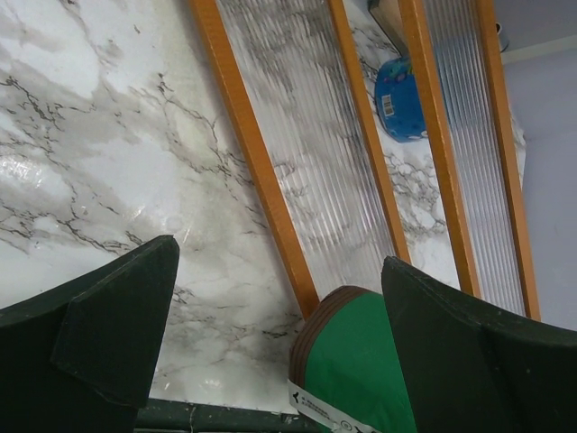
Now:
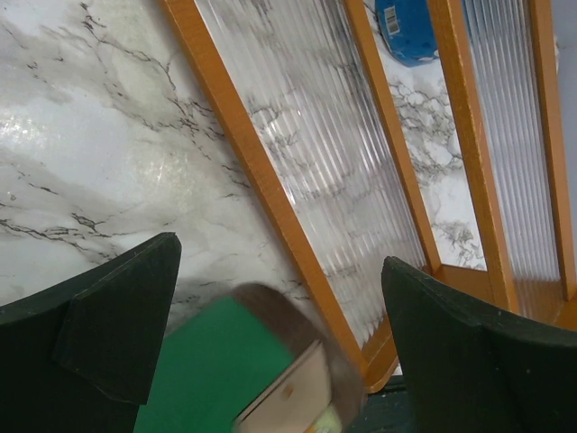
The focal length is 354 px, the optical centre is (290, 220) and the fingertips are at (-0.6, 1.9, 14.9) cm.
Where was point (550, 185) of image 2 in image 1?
[517, 258]
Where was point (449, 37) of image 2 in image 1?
[434, 123]
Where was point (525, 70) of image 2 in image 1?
[491, 154]
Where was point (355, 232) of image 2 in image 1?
[351, 278]
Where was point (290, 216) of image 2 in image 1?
[299, 255]
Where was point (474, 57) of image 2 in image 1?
[453, 140]
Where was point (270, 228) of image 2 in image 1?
[280, 264]
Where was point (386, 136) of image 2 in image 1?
[380, 197]
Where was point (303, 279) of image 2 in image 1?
[303, 314]
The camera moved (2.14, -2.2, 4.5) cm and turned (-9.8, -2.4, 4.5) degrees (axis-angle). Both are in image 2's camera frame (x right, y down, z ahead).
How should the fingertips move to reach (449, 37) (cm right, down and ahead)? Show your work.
In image 1: (434, 123)
Lens distortion: small
Without the rotation = (434, 123) rotated by (9.8, 2.4, -4.5) degrees = (451, 38)
Shift in x = 451 - 449 = 2 px, too small to triangulate
Depth ≈ 15.3 cm
Right of the camera = (x - centre x) * depth / focal length = (449 - 290) * 15.3 / 354 = 6.9 cm
Down from the camera = (y - centre y) * depth / focal length = (37 - 220) * 15.3 / 354 = -7.9 cm
From the fingertips = (right, down, depth) - fingertips = (6.9, -7.9, 15.3) - (-0.6, 1.9, 14.9) = (7.5, -9.8, 0.4) cm
Would closing now pinch that exact spot? no
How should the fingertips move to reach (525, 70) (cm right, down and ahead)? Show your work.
In image 1: (491, 154)
Lens distortion: small
Without the rotation = (491, 154) rotated by (9.8, 2.4, -4.5) degrees = (514, 68)
Shift in x = 514 - 525 = -11 px
Pixels from centre = 514 - 290 = 224 px
Depth = (focal length * move right - pixels from centre * move ahead) / shift = (354 * 2.14 - 224 * 4.5) / (-11) = (757.56 - 1008) / (-11) = -250.44 / (-11) = 22.8 cm
Right of the camera ≈ 15.3 cm
Down from the camera ≈ -9.8 cm
From the fingertips = (right, down, depth) - fingertips = (15.3, -9.8, 22.8) - (-0.6, 1.9, 14.9) = (15.9, -11.7, 7.9) cm
Would closing now pinch that exact spot? no
